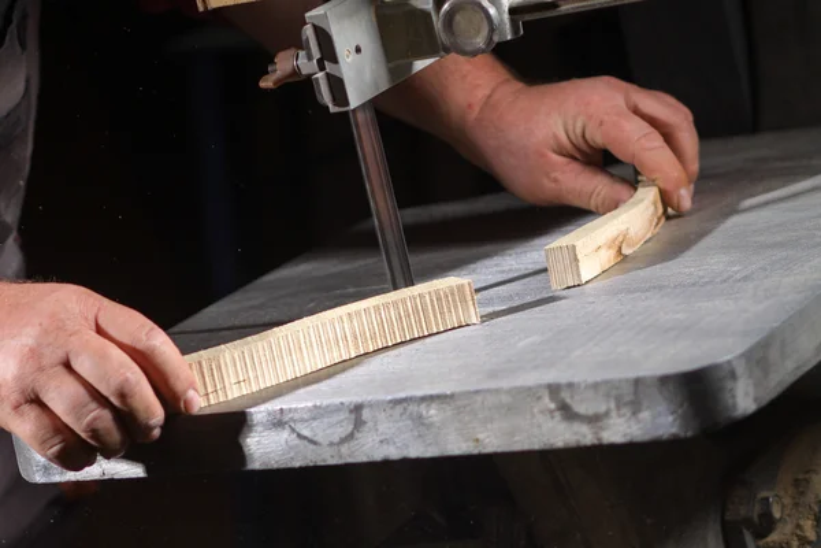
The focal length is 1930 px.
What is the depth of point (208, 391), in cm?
124.2
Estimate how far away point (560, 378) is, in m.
1.148
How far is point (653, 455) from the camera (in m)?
1.375
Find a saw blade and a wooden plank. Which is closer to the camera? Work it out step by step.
Saw blade: pixel (382, 196), depth ≈ 144.9 cm
Wooden plank: pixel (331, 339), depth ≈ 128.9 cm
Comparison: 128.9 < 144.9
Closer: wooden plank
